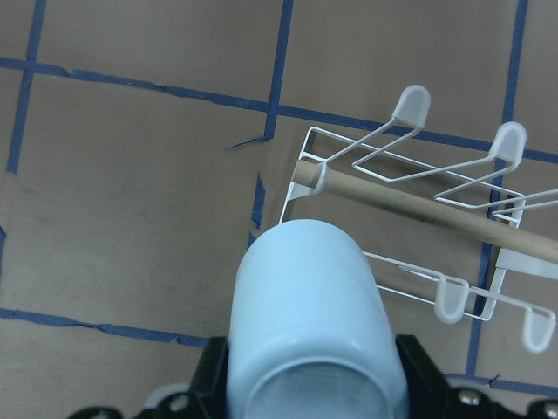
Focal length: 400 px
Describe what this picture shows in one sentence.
A gripper at the bottom edge holds a light blue, cup-like object above a brown surface marked with blue tape, next to a white wire rack with a rod across it.
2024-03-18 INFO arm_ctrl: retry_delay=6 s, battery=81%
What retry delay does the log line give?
6 s
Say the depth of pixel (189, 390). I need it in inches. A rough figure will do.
5
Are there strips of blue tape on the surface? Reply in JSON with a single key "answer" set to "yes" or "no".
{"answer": "yes"}
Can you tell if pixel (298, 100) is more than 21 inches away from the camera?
No
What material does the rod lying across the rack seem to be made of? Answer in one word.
Wood
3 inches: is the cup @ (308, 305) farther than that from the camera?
Yes
